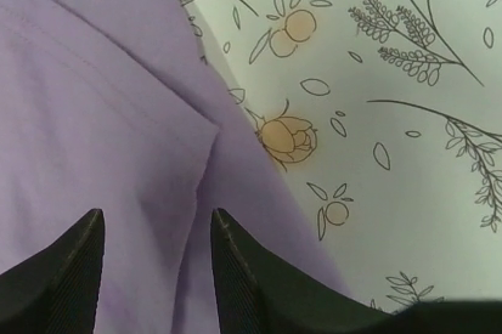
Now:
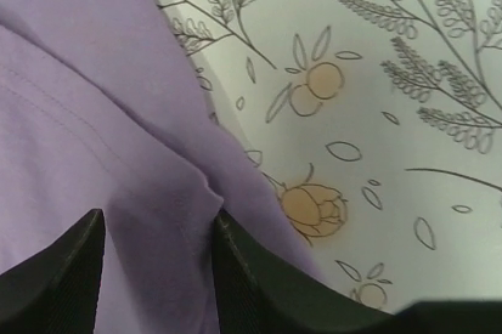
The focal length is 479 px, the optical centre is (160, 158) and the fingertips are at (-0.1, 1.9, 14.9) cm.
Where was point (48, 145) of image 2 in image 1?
[56, 85]
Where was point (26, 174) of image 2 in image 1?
[36, 112]
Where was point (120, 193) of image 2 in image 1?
[121, 127]
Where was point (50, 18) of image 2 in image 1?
out of view
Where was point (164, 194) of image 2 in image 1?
[162, 127]
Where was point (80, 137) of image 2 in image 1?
[86, 78]
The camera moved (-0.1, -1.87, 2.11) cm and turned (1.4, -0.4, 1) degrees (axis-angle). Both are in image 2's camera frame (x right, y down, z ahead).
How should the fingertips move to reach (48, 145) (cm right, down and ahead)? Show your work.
Match in image 1: (56, 85)
Lens distortion: small
Without the rotation = (56, 85) rotated by (-1.4, 0.4, -1) degrees = (59, 99)
Disparity in y = 99 - 145 = -46 px
Pixels from centre = 99 - 158 = -59 px
Depth = (focal length * move down - pixels from centre * move ahead) / disparity = (479 * (-1.87) - (-59) * 2.11) / (-46) = (-895.73 - (-124.49)) / (-46) = -771.24 / (-46) = 16.8 cm
Right of the camera = (x - centre x) * depth / focal length = (48 - 160) * 16.8 / 479 = -3.9 cm
Down from the camera = (y - centre y) * depth / focal length = (145 - 158) * 16.8 / 479 = -0.5 cm
From the fingertips = (right, down, depth) - fingertips = (-3.9, -0.5, 16.8) - (-0.1, 1.9, 14.9) = (-3.8, -2.4, 1.9) cm
If I closed now, would that point be between the fingertips? no
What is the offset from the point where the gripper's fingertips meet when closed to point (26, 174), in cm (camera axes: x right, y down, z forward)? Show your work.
Match in image 1: (36, 112)
Lens distortion: small
Without the rotation = (36, 112) rotated by (-1.4, 0.4, -1) degrees = (39, 126)
Disparity in y = 126 - 174 = -48 px
Pixels from centre = 126 - 158 = -32 px
Depth = (focal length * move down - pixels from centre * move ahead) / disparity = (479 * (-1.87) - (-32) * 2.11) / (-48) = (-895.73 - (-67.52)) / (-48) = -828.21 / (-48) = 17.3 cm
Right of the camera = (x - centre x) * depth / focal length = (26 - 160) * 17.3 / 479 = -4.8 cm
Down from the camera = (y - centre y) * depth / focal length = (174 - 158) * 17.3 / 479 = 0.6 cm
From the fingertips = (right, down, depth) - fingertips = (-4.8, 0.6, 17.3) - (-0.1, 1.9, 14.9) = (-4.7, -1.3, 2.4) cm
If I closed now, would that point be between the fingertips? no
